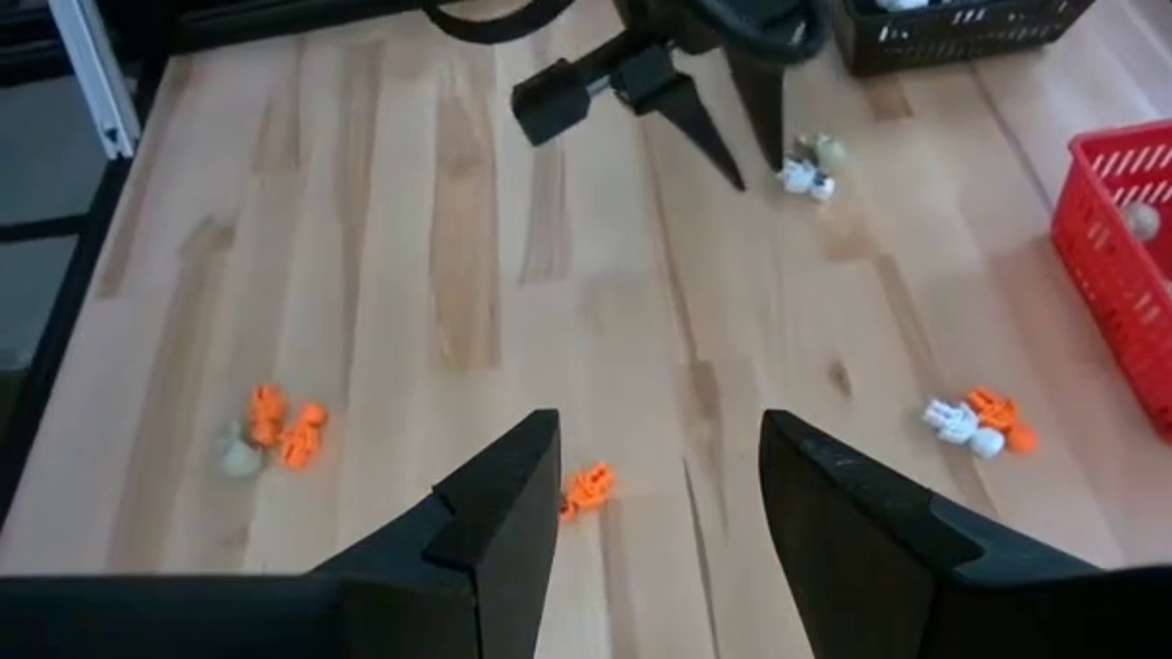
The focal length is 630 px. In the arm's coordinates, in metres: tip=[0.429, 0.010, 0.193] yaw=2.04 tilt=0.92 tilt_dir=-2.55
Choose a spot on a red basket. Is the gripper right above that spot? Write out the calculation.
Red basket: pixel (1163, 163)
Spot straight below the gripper: (710, 611)
Gap right in the picture ≈ 0.238 m
Gap up in the picture ≈ 0.193 m
Picture right, in the arm's axes = (cos(yaw), sin(yaw)) = (cos(2.04), sin(2.04)) = (-0.452, 0.892)
Picture up, in the arm's axes = (-sin(yaw), cos(yaw)) = (-0.892, -0.452)
Move = gap right × picture right + gap up × picture up = 0.238 × (-0.452, 0.892) + 0.193 × (-0.892, -0.452) = (-0.280, 0.125) m
Goal = tip + move = (0.429, 0.010) + (-0.280, 0.125) = (0.149, 0.135) m
Distance to move = √((-0.280)² + 0.125²) = 0.307 m
Lined up (within 0.02 m)? 0.307 ≥ 0.02, so no
